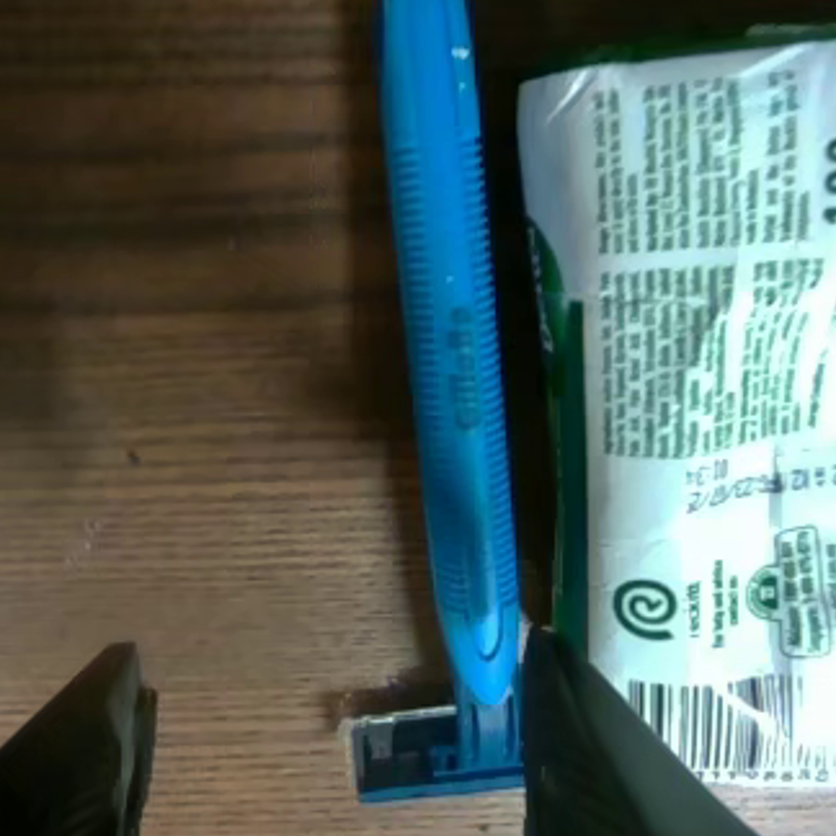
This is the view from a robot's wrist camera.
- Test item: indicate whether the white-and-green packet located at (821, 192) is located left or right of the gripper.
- Right for the white-and-green packet located at (821, 192).
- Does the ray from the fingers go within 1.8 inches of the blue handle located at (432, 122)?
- No.
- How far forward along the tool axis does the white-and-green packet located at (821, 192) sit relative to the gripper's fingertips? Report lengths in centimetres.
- About 0.7 centimetres.
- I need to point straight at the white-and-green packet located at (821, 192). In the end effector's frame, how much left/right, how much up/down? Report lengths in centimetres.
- It's 4.9 centimetres right and 5.5 centimetres up.
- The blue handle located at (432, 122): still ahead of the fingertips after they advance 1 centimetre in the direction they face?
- Yes.
